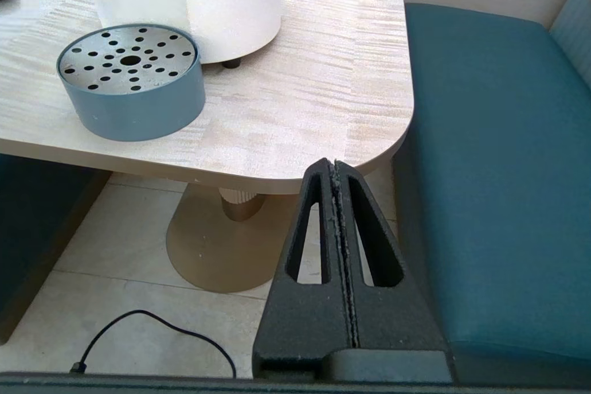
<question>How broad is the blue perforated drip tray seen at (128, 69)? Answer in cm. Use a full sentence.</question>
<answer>A grasp on the blue perforated drip tray seen at (128, 69) requires a jaw opening of about 11.1 cm.</answer>
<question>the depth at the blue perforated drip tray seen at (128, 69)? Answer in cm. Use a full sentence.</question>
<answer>Along the camera's viewing axis, the blue perforated drip tray seen at (128, 69) is 32.1 cm out.</answer>
